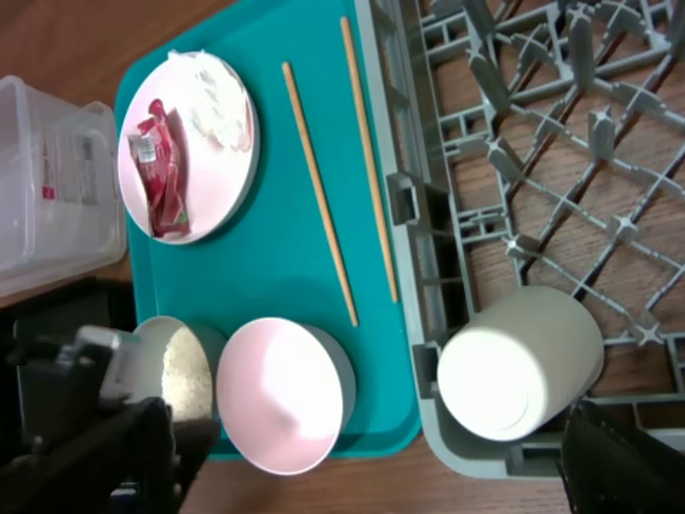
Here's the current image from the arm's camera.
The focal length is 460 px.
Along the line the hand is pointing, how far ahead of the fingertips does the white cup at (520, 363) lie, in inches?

3.9

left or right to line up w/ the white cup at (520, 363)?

right

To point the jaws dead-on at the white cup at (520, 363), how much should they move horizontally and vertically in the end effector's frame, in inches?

right: 2.8 and down: 2.4

